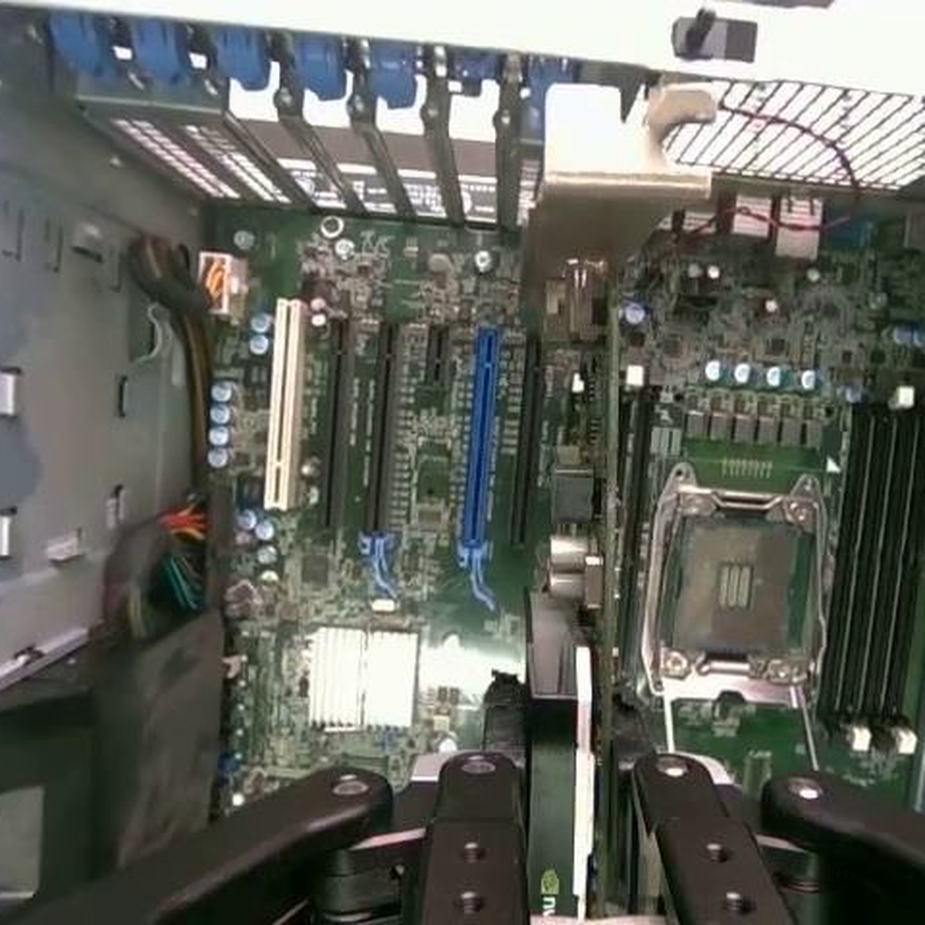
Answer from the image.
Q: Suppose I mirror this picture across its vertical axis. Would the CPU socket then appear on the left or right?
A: Left.
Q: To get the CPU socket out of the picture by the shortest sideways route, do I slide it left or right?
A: Right.
